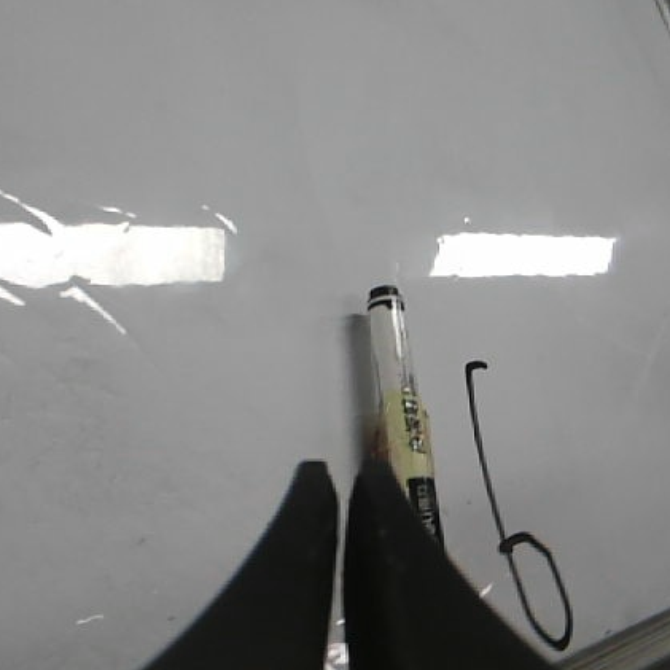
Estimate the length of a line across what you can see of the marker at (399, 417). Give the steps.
Real span ≈ 1.9 cm
Opposite edges: (380, 420), (427, 414)
Span in pixels = sqrt((427 - 380)^2 + (420 - 414)^2) = 47 px
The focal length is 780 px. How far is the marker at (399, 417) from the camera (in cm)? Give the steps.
Depth = focal length * real span / span in pixels = 780 * 1.9 / 47 = 31.5 cm
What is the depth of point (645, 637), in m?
0.348
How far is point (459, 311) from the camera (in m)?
0.360
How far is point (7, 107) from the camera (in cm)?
26.9
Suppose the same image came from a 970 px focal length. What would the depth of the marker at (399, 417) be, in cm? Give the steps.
Depth = focal length * real span / span in pixels = 970 * 1.9 / 47 = 39.2 cm
